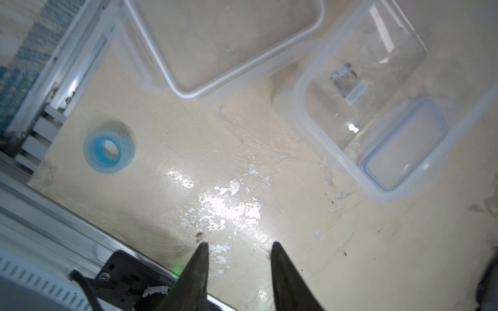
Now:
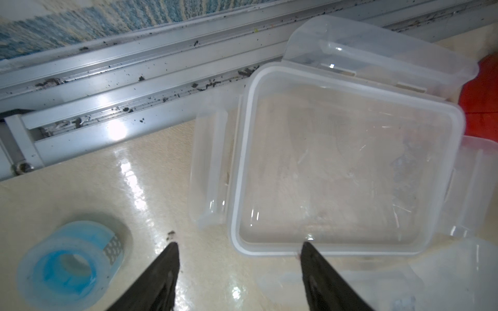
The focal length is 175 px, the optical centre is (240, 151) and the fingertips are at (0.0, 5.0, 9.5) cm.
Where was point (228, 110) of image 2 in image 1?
[121, 19]
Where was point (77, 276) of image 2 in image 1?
[113, 156]
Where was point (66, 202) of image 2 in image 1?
[89, 126]
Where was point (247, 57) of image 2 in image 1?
out of view
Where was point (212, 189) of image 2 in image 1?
[144, 71]
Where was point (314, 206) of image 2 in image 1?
[219, 45]
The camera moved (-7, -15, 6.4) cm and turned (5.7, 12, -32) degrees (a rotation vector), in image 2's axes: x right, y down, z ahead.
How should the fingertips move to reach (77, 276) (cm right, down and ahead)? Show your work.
Same point in image 1: (113, 156)
Lens distortion: small
Without the rotation = (113, 156) rotated by (-5.7, -12, 32) degrees = (66, 83)
Parallax in y = 83 - 276 = -193 px
Pixels from centre = 83 - 151 = -68 px
Depth = (focal length * move down - pixels from centre * move ahead) / parallax = (175 * (-15) - (-68) * 6.4) / (-193) = (-2625 - (-435.2)) / (-193) = -2189.8 / (-193) = 11.3 cm
Right of the camera ≈ -10.6 cm
Down from the camera ≈ 7.7 cm
Offset = (right, down, depth) - fingertips = (-10.6, 7.7, 11.3) - (0.0, 5.0, 9.5) = (-10.6, 2.7, 1.8) cm
Would closing now pinch that exact spot? no
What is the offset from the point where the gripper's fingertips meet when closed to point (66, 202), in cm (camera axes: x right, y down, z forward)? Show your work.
Same point in image 1: (89, 126)
Lens distortion: small
Without the rotation = (89, 126) rotated by (-5.7, -12, 32) degrees = (62, 39)
Parallax in y = 39 - 202 = -163 px
Pixels from centre = 39 - 151 = -112 px
Depth = (focal length * move down - pixels from centre * move ahead) / parallax = (175 * (-15) - (-112) * 6.4) / (-163) = (-2625 - (-716.8)) / (-163) = -1908.2 / (-163) = 11.7 cm
Right of the camera = (x - centre x) * depth / focal length = (66 - 240) * 11.7 / 175 = -11.6 cm
Down from the camera = (y - centre y) * depth / focal length = (202 - 151) * 11.7 / 175 = 3.4 cm
Offset = (right, down, depth) - fingertips = (-11.6, 3.4, 11.7) - (0.0, 5.0, 9.5) = (-11.6, -1.6, 2.2) cm
Would closing now pinch that exact spot? no
